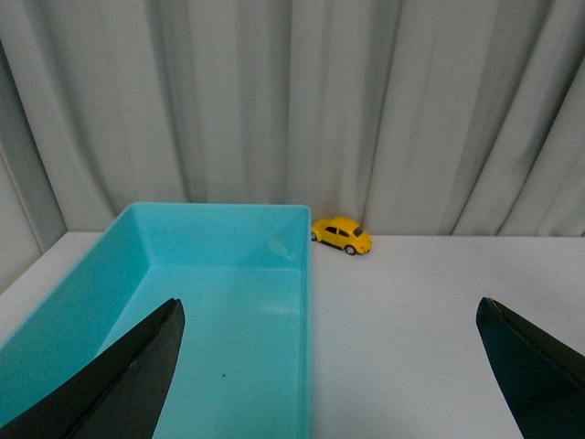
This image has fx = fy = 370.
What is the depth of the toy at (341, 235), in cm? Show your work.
Physical size ≈ 4.8 cm
Edges: (337, 247), (348, 219)
Apparent size = √((348 − 337)² + (247 − 219)²) = 30 px
Depth = focal length × physical size / apparent size = 370 × 4.8 / 30 = 59.2 cm
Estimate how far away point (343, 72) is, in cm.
46.3
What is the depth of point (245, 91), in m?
0.477
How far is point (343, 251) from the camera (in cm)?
56.9
